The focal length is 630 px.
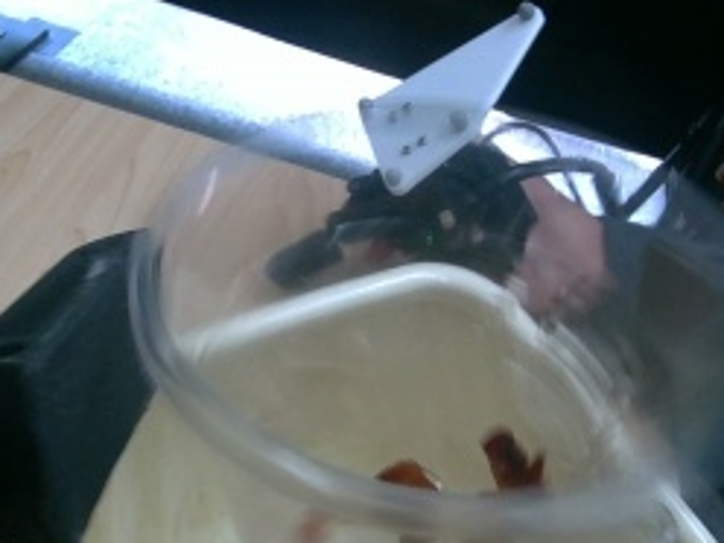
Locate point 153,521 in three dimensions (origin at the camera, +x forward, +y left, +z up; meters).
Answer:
(0.267, 0.089, -0.106)

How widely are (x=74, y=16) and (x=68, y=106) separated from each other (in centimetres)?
118.8

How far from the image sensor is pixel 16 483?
0.224 feet

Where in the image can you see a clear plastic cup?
(375, 383)

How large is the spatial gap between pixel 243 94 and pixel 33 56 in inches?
17.82

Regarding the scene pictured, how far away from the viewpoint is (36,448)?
0.067 meters

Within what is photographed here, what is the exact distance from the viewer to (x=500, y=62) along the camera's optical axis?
0.267 m

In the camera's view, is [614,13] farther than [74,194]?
Yes

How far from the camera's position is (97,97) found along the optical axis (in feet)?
4.112

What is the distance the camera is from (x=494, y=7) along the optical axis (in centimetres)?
106.1

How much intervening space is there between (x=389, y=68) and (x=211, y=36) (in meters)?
0.503

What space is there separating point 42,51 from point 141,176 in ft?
3.758

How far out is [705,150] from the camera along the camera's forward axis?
2.446 feet

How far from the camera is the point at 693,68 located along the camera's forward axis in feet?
3.378

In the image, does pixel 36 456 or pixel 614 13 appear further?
pixel 614 13

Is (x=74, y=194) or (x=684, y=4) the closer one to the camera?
(x=74, y=194)

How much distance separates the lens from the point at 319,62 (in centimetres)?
143.8

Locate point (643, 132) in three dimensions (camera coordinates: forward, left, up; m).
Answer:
(1.133, -0.498, 0.247)
